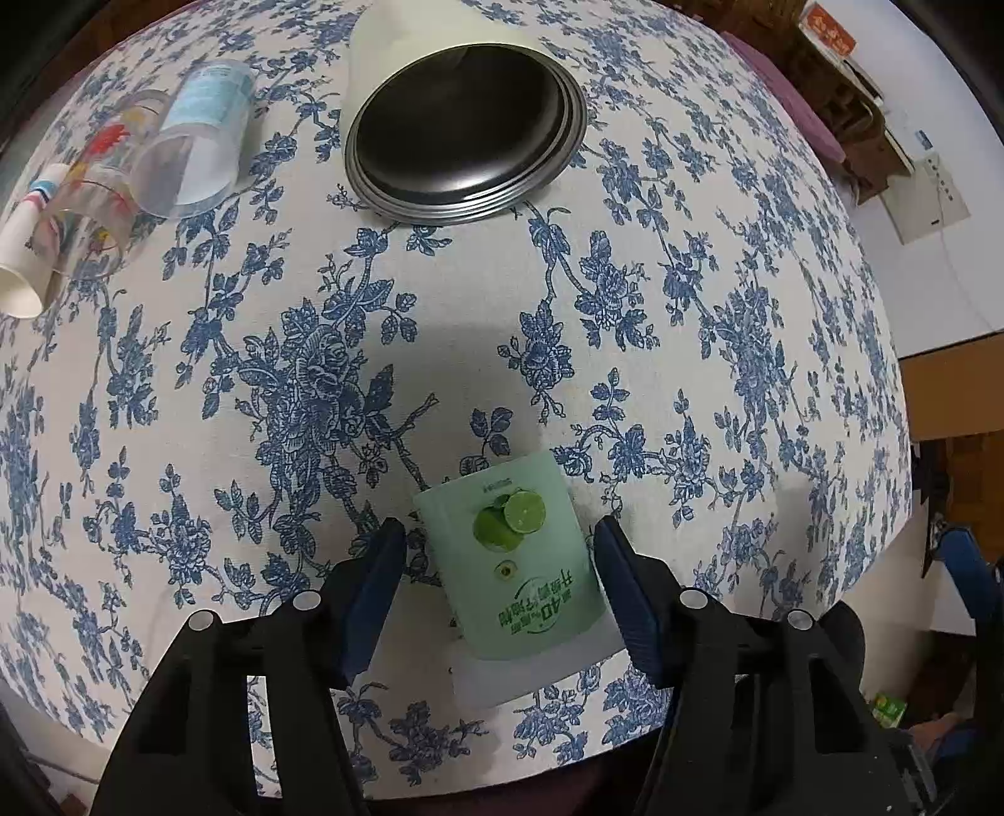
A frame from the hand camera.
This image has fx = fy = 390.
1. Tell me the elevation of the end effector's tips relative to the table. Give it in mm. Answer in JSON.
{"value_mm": 17}
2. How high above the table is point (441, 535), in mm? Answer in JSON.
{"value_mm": 43}
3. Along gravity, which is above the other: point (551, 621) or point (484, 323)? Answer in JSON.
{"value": "point (551, 621)"}
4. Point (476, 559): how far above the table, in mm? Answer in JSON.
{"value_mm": 47}
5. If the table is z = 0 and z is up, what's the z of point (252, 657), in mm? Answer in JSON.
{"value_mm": 74}
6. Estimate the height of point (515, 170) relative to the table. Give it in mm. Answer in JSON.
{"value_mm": 18}
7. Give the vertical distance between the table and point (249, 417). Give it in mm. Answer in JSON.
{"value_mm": 0}
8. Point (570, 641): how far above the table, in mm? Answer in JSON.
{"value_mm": 49}
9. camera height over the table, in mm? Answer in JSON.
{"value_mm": 147}
